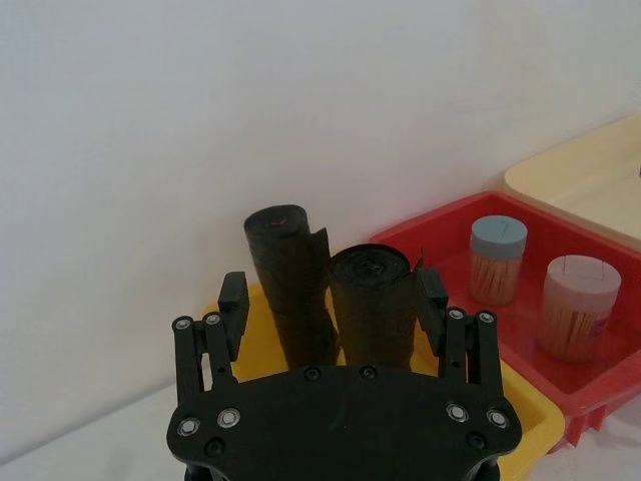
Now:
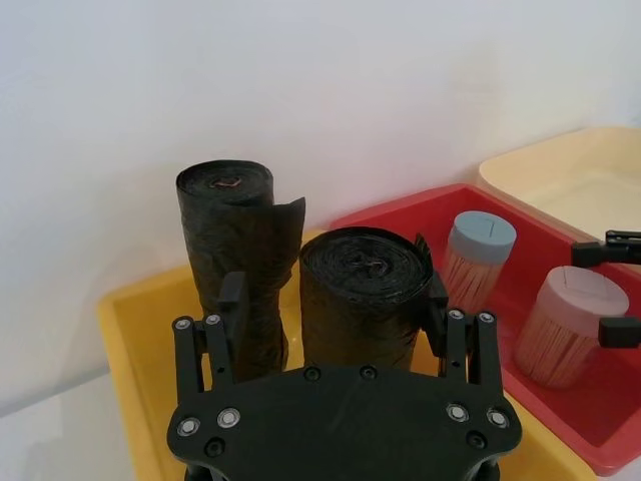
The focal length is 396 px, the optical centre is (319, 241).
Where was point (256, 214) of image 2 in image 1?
[295, 242]
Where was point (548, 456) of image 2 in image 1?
[527, 402]
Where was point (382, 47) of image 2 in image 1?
[391, 96]
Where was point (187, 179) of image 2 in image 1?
[251, 223]
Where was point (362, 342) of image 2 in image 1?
[362, 318]
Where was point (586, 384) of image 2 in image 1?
[606, 358]
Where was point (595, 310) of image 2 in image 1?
[587, 290]
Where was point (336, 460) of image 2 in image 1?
on the gripper
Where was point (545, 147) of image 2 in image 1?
[578, 143]
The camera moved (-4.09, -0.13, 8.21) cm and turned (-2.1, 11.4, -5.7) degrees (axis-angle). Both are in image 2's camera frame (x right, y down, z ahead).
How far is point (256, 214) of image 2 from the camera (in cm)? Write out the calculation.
In image 1: (295, 242)
Lens distortion: small
With the camera's turn undone = (295, 242) rotated by (2.1, -11.4, 5.7) degrees = (215, 221)
Shift in x = 215 − 256 = -41 px
Pixels from centre = 215 − 319 = -104 px
Depth = (focal length × move right − pixels from centre × move ahead) / shift = (396 × (-4.09) − (-104) × 8.21) / (-41) = (-1619.64 − (-853.84)) / (-41) = -765.8 / (-41) = 18.7 cm
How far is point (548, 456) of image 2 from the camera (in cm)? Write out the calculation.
In image 1: (527, 402)
Lens distortion: small
With the camera's turn undone = (527, 402) rotated by (2.1, -11.4, 5.7) degrees = (419, 389)
Shift in x = 419 − 548 = -129 px
Pixels from centre = 419 − 319 = 100 px
Depth = (focal length × move right − pixels from centre × move ahead) / shift = (396 × (-4.09) − 100 × 8.21) / (-129) = (-1619.64 − 821) / (-129) = -2440.64 / (-129) = 18.9 cm
